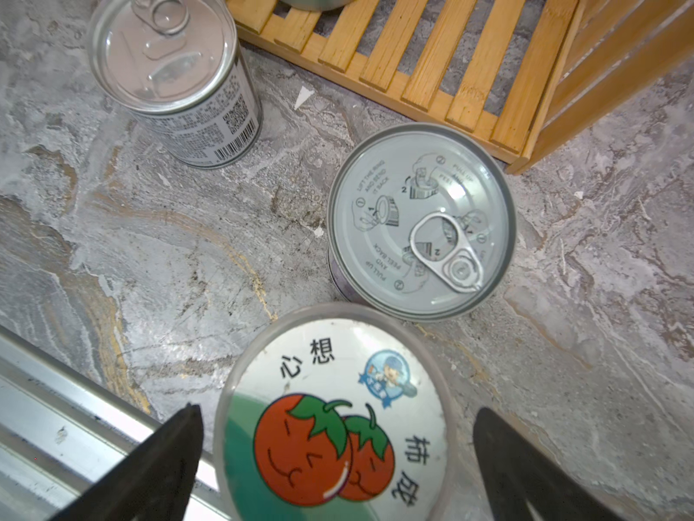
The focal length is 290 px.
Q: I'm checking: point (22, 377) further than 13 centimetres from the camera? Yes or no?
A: yes
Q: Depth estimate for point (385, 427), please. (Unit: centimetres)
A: 9.9
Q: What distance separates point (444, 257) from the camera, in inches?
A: 4.6
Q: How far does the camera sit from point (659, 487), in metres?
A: 0.187
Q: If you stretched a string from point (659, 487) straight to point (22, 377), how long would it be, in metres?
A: 0.400
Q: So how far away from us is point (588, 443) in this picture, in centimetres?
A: 18.8
